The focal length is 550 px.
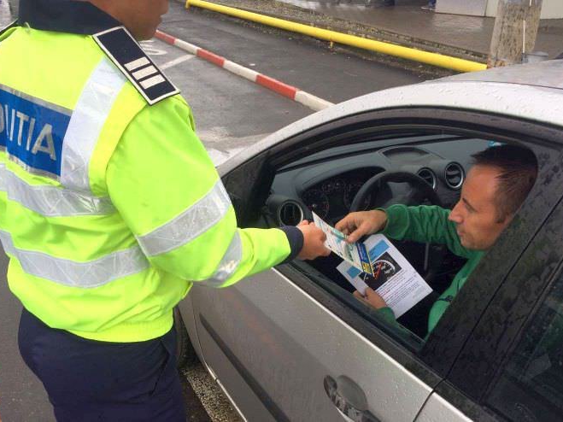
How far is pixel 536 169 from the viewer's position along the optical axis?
1148 millimetres

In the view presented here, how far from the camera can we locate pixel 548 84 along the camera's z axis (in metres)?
1.24

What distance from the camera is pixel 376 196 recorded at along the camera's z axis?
2159 millimetres

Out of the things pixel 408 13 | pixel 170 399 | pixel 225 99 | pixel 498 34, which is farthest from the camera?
pixel 408 13

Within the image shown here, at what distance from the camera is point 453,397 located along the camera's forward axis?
1125mm

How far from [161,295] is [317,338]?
0.44 meters

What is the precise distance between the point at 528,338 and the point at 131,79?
92cm

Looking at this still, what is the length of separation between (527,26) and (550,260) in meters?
4.94

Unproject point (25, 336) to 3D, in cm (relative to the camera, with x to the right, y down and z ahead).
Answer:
(-69, 34, 148)

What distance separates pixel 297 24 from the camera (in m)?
10.7

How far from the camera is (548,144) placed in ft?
3.51

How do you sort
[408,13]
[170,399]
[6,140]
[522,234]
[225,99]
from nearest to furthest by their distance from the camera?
1. [522,234]
2. [6,140]
3. [170,399]
4. [225,99]
5. [408,13]

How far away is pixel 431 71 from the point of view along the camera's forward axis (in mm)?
7987

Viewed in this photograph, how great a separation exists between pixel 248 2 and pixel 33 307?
1391 centimetres

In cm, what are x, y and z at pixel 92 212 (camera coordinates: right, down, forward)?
(-41, 0, 120)

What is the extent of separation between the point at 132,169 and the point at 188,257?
0.73 ft

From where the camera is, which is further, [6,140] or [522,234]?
[6,140]

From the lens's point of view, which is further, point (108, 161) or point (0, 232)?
point (0, 232)

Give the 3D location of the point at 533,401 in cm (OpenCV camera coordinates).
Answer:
(48, 37, 105)

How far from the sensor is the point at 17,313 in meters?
3.16

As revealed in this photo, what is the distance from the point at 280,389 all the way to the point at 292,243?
533mm

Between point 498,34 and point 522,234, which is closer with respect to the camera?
point 522,234

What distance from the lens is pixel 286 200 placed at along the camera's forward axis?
1879mm
